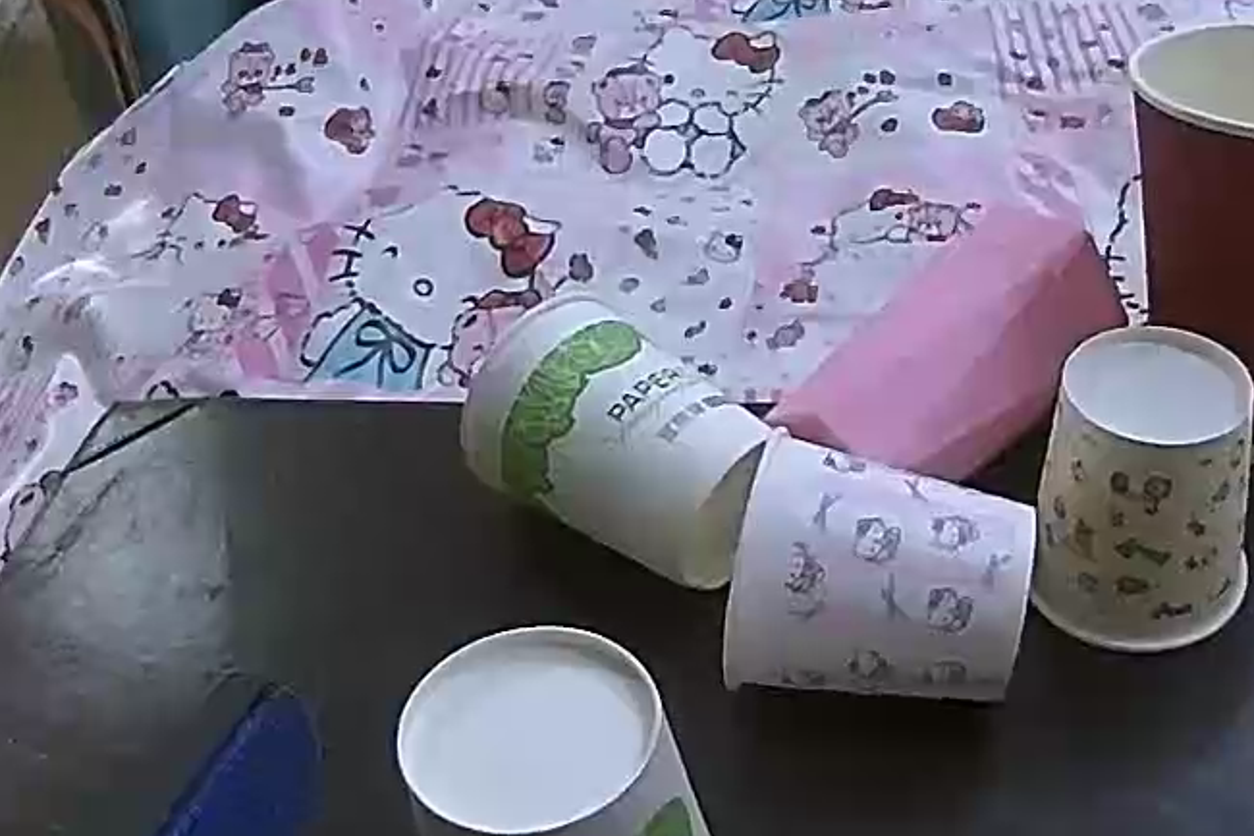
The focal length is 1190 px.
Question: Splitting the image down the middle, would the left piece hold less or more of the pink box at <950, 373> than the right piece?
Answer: less

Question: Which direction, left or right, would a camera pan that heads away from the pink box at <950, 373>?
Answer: left

